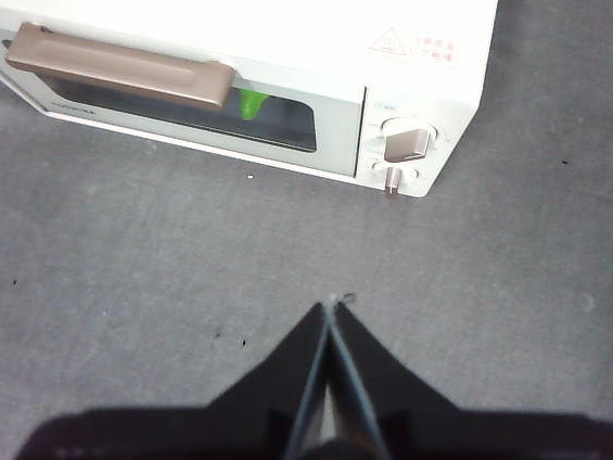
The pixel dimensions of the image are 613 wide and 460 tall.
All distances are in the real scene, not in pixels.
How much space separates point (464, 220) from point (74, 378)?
0.373m

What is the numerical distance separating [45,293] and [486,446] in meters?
0.473

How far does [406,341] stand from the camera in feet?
1.409

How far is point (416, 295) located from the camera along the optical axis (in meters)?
0.438

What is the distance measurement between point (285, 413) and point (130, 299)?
40.6 cm

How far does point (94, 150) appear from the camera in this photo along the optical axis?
0.481m

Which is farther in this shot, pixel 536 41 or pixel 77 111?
pixel 536 41

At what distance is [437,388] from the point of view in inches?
16.52

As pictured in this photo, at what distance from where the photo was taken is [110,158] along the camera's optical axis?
0.478 metres

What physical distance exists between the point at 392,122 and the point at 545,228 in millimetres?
232

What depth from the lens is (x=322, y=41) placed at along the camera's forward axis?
271mm

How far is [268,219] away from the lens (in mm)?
459

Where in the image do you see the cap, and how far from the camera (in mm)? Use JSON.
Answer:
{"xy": [253, 104], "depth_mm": 356}

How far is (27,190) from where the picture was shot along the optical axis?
0.475 metres

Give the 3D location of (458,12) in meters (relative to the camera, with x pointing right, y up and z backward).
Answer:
(0.085, 0.123, -0.270)

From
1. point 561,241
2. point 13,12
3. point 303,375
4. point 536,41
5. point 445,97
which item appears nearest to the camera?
point 303,375

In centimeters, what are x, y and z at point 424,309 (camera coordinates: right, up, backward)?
(10.6, -7.1, -43.5)

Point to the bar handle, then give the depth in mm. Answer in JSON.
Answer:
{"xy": [122, 66], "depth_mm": 290}

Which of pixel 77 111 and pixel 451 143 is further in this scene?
pixel 77 111
